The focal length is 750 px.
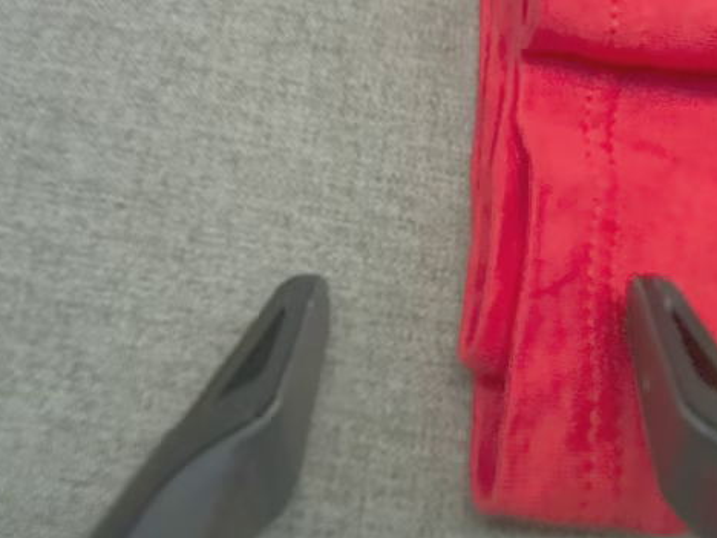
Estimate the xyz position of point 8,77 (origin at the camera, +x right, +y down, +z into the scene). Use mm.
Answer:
(-53, -30, 121)

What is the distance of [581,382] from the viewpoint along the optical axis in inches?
3.79

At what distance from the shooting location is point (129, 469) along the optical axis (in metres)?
0.10

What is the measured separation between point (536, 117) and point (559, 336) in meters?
0.03

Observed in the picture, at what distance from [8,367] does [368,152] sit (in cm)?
5.9

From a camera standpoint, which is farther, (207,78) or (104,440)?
(207,78)

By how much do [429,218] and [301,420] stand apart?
1.58 inches

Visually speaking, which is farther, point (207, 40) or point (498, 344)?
point (207, 40)

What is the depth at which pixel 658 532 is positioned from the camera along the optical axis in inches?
3.66

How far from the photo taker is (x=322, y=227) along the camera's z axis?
0.371ft

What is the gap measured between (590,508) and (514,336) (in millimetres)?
24

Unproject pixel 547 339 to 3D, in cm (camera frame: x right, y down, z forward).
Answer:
(2.5, 0.9, 9.7)

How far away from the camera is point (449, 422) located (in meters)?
0.10

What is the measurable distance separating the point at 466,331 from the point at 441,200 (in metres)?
0.02

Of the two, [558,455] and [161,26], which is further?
[161,26]

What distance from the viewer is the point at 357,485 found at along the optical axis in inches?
3.97

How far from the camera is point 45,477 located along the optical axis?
3.97 inches

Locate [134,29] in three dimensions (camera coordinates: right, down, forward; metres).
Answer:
(-0.036, -0.039, 0.126)

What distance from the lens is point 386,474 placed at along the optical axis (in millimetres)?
101

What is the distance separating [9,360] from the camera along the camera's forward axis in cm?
10.5

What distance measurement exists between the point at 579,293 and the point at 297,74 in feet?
0.19
